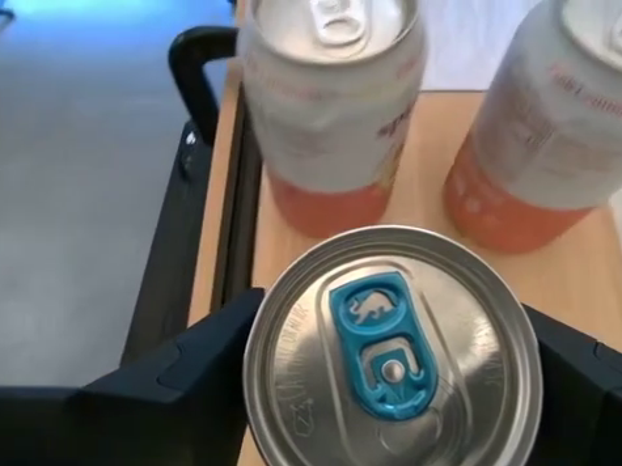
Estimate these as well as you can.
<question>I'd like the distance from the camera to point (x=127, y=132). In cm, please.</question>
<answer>127.4 cm</answer>
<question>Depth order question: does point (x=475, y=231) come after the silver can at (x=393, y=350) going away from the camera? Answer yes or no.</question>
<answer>yes</answer>
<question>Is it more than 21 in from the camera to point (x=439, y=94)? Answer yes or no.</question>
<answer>no</answer>
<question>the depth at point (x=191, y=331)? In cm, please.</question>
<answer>8.0 cm</answer>
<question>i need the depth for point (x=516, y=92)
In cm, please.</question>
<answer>14.3 cm</answer>
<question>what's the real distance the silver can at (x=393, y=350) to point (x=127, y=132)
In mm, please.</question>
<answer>1364 mm</answer>
